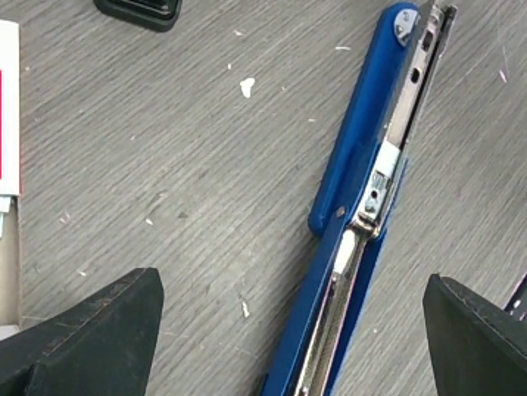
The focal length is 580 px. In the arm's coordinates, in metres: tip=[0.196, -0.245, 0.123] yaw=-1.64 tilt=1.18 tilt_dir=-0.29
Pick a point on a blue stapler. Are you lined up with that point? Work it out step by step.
Blue stapler: at (362, 177)
Where the gripper would land, going straight down: (170, 312)
Error right in the image ~ 0.079 m
Error up in the image ~ 0.065 m
Image right, in the arm's axes = (cos(yaw), sin(yaw)) = (cos(-1.64), sin(-1.64)) = (-0.069, -0.998)
Image up, in the arm's axes = (-sin(yaw), cos(yaw)) = (0.998, -0.069)
Move = error right * image right + error up * image up = 0.079 * (-0.069, -0.998) + 0.065 * (0.998, -0.069) = (0.059, -0.083) m
Target = tip + move = (0.196, -0.245) + (0.059, -0.083) = (0.255, -0.328) m
Length of the move = sqrt(0.059**2 + (-0.083)**2) = 0.102 m
Lined up (within 0.02 m)? 0.102 >= 0.02, so no
